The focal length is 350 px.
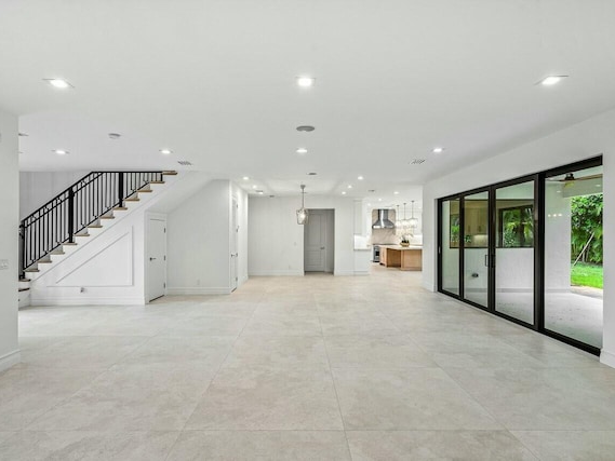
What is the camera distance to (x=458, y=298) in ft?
25.0

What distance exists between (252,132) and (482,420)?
397 centimetres

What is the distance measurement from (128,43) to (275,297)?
249 inches

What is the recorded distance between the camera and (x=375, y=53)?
8.51 ft

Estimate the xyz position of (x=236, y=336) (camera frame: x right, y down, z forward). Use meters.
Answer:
(-1.02, 1.51, 4.97)

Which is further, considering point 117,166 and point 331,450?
point 117,166

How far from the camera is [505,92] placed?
3.31 meters

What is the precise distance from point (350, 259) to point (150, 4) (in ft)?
36.2

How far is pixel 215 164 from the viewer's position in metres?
6.75

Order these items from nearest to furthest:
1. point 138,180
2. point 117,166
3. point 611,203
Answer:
point 611,203, point 117,166, point 138,180

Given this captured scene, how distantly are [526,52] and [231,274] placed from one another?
7.59m

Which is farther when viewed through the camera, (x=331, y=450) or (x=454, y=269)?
(x=454, y=269)

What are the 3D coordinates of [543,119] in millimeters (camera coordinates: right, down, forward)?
(2748, -1298, 4080)

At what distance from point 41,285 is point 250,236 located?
6.37m

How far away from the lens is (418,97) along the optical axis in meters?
3.44

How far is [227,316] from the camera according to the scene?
618cm

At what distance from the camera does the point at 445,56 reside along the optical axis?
265 cm

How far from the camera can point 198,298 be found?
26.3 ft

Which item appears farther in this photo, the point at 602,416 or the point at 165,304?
the point at 165,304

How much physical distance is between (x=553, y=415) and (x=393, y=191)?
917 cm

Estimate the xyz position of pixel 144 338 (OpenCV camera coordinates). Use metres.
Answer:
(-2.30, 1.52, 4.89)

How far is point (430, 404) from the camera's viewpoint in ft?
9.70

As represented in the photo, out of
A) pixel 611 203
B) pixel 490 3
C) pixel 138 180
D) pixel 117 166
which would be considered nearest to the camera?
pixel 490 3
